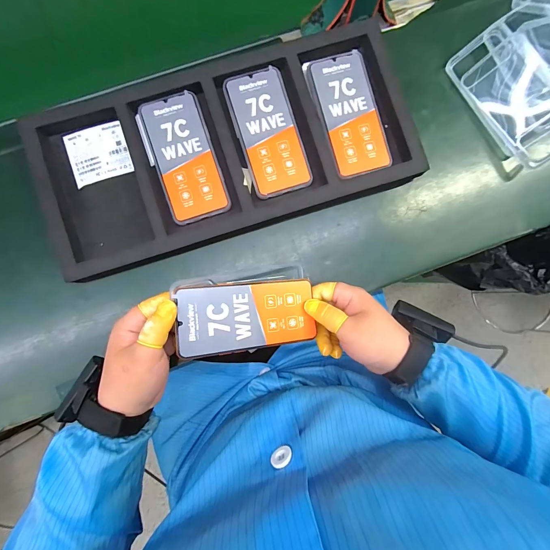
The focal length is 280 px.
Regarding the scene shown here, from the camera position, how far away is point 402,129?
371 mm

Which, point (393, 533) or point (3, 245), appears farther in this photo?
point (3, 245)

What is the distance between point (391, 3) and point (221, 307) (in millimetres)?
506

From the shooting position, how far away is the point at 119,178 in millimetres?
378

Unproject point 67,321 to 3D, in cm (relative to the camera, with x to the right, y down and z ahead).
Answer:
(-27.4, 6.2, 37.1)

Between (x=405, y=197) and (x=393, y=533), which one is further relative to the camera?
(x=405, y=197)

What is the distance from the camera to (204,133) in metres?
0.37

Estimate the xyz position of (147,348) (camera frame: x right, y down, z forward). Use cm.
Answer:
(-12.4, 7.1, 27.2)

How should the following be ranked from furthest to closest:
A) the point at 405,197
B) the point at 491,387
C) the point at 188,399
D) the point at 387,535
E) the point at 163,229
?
the point at 188,399
the point at 405,197
the point at 163,229
the point at 491,387
the point at 387,535

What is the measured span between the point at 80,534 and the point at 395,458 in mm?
284

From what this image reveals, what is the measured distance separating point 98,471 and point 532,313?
5.182ft

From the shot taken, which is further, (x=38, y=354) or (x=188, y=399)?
(x=188, y=399)

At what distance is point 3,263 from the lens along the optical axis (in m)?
0.37

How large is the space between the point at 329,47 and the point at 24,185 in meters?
0.44

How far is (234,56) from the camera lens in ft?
1.25

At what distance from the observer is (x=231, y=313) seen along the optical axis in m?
0.31

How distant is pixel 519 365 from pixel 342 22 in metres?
1.47

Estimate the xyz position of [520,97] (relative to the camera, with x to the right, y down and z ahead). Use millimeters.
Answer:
(351, -254, 400)

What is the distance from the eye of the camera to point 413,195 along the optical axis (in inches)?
15.85

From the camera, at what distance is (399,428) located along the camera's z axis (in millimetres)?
279

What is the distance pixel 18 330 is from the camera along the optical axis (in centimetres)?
36.8

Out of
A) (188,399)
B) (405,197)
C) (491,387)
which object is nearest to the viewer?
(491,387)

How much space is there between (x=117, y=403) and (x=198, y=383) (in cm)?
22.7
